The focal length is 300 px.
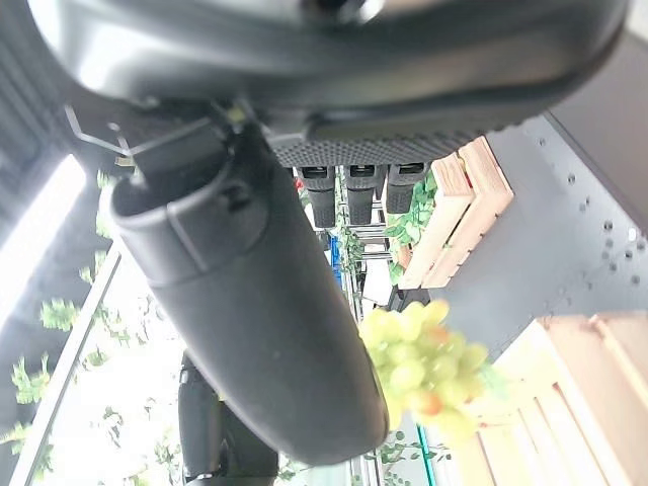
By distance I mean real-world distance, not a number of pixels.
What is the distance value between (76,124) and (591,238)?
0.500 metres

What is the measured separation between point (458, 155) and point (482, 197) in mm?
112

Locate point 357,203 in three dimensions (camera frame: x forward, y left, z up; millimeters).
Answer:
(168, -19, 27)

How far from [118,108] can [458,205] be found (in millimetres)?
572

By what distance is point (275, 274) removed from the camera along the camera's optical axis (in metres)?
0.062

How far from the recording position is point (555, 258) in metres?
0.438

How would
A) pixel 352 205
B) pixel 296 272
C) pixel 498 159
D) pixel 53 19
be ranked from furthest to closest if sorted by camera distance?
1. pixel 498 159
2. pixel 352 205
3. pixel 296 272
4. pixel 53 19

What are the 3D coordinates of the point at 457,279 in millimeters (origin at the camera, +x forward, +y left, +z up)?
(739, -324, -68)

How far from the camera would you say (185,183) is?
0.055m

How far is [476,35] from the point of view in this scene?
0.043 metres

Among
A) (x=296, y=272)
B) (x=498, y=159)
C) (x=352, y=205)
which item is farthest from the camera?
(x=498, y=159)

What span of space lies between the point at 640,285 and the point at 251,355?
444 mm

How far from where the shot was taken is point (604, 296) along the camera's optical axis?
367mm

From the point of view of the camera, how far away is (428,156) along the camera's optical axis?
0.276 feet

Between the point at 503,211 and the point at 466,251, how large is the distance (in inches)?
5.43

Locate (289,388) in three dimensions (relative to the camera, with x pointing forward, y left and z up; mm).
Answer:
(71, 8, -32)

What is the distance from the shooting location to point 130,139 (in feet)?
0.174

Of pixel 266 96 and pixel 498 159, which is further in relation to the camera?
pixel 498 159

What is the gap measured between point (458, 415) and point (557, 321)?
0.218 metres

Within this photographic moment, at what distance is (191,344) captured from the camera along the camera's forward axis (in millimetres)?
65

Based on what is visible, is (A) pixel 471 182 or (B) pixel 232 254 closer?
(B) pixel 232 254

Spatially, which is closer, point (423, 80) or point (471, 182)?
point (423, 80)

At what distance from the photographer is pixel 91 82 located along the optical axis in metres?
0.048
